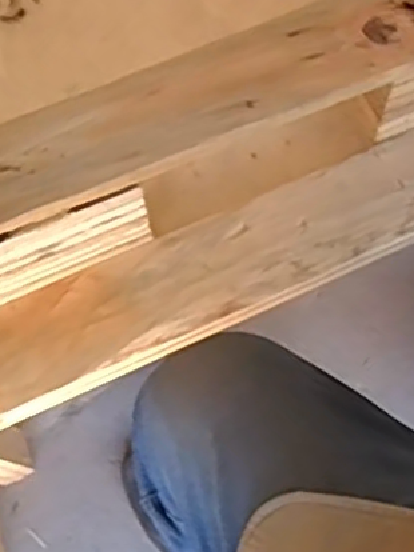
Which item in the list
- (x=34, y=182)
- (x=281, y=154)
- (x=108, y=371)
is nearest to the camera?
(x=34, y=182)

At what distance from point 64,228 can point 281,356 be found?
0.255m

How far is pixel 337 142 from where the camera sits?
509 mm

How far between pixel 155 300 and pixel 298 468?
0.145 meters

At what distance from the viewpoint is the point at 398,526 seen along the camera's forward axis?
46.0 centimetres

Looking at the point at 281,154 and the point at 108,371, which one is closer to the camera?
the point at 108,371

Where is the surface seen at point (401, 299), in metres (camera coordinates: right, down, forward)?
(0.263, 0.031, 1.078)

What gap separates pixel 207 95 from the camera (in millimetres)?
407

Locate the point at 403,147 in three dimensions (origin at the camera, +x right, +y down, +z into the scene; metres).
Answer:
(0.126, -0.082, 0.503)

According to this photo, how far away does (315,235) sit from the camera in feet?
1.577

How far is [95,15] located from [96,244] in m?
0.192

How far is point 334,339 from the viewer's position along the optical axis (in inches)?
41.77

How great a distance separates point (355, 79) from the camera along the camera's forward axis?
16.27 inches

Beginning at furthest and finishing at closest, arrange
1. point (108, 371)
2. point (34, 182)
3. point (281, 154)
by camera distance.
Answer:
point (281, 154) > point (108, 371) > point (34, 182)

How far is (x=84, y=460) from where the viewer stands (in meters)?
1.047

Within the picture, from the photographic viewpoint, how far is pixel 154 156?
40.1 cm

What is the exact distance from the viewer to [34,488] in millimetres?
1035

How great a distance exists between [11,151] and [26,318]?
109 millimetres

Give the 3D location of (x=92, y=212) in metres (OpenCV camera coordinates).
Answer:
(-0.058, -0.033, 0.416)

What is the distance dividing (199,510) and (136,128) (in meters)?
0.282

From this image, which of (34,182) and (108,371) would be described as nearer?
(34,182)

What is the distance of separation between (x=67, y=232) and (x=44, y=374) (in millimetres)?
87
